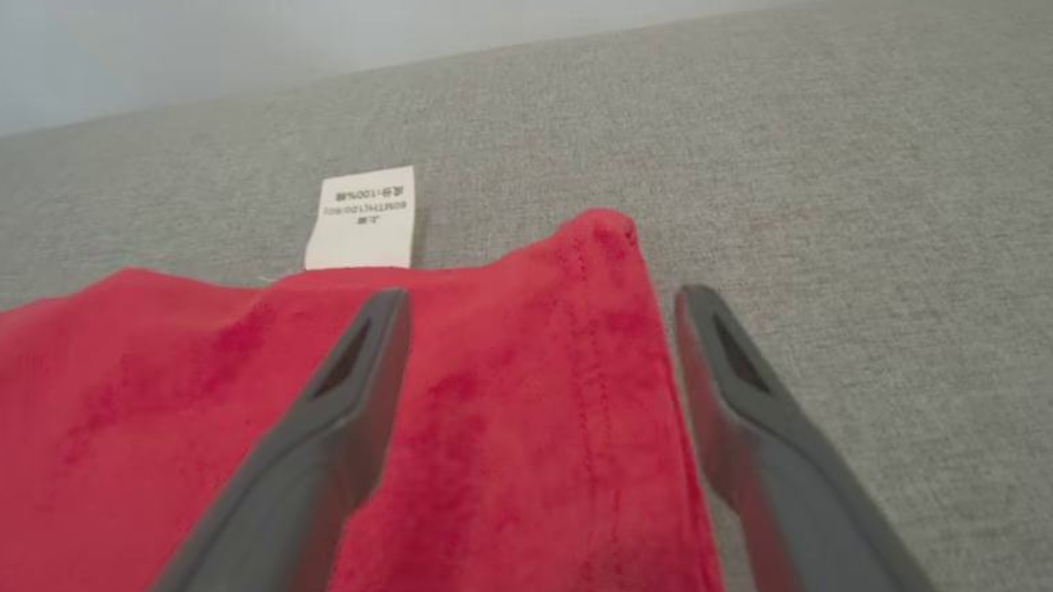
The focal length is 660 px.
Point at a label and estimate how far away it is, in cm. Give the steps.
Location: (363, 217)
Edges: (316, 219), (415, 216)
Size in the image = √((415 - 316)² + (219 - 216)²) = 99 px
Physical size ≈ 2.8 cm
Depth = focal length × physical size / size in the image = 660 × 2.8 / 99 = 18.7 cm
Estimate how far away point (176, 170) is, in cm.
23.6
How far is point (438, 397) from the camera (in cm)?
14.2
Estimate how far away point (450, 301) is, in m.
0.164
